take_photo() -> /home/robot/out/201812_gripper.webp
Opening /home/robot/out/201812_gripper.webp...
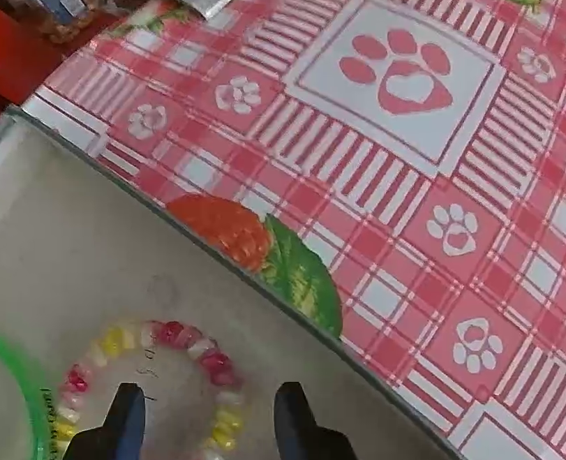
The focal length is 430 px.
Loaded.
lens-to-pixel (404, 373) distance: 0.135 meters
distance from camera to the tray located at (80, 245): 0.154 meters
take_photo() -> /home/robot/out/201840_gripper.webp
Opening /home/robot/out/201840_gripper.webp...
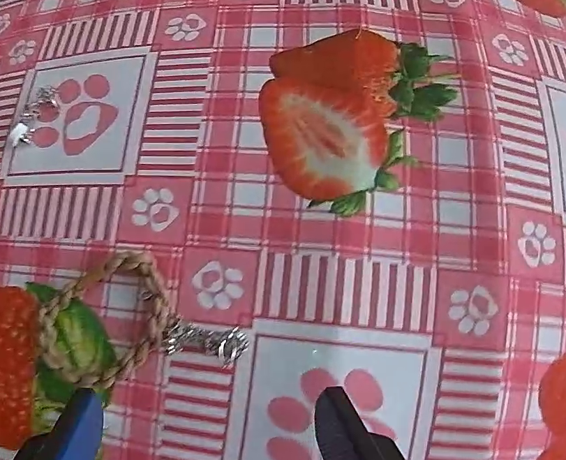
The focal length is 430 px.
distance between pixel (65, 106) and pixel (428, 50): 0.173 meters
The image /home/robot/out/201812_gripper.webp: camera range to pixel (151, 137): 0.172 meters
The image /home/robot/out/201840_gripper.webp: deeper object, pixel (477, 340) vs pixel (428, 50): pixel (428, 50)
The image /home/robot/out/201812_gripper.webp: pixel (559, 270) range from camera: 0.137 meters
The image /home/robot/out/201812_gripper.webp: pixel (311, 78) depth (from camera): 0.170 meters
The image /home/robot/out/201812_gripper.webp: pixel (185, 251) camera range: 0.147 meters
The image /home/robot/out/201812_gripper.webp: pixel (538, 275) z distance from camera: 0.138 meters
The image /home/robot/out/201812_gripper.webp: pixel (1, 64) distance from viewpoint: 0.313 meters
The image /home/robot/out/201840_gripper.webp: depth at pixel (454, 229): 0.158 meters
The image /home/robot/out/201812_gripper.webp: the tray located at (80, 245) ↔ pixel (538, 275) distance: 0.175 meters
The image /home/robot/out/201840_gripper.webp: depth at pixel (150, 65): 0.186 meters
